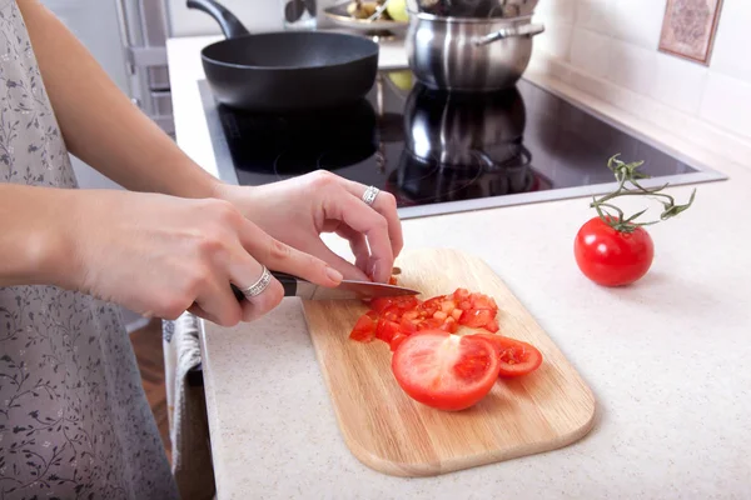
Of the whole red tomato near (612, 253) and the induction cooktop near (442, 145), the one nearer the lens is the whole red tomato.
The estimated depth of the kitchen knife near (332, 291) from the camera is 0.798 meters.
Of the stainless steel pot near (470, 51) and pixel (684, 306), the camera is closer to pixel (684, 306).
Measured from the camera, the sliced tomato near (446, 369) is 0.706 meters away.
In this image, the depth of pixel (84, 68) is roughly 0.874 meters.
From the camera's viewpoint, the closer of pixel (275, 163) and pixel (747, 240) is pixel (747, 240).
